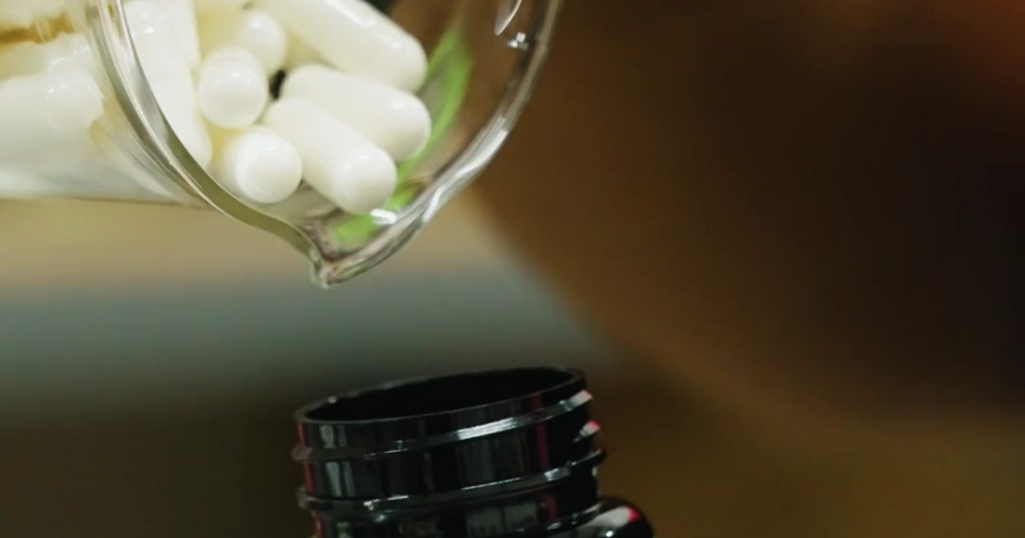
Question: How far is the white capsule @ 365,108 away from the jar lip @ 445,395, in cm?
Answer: 4.6 cm

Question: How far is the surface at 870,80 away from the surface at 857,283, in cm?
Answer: 3.5 cm

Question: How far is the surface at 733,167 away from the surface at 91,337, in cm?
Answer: 11.4 cm

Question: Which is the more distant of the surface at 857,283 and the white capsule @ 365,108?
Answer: the surface at 857,283

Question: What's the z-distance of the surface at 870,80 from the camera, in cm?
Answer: 29.8 cm

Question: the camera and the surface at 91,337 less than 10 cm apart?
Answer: no

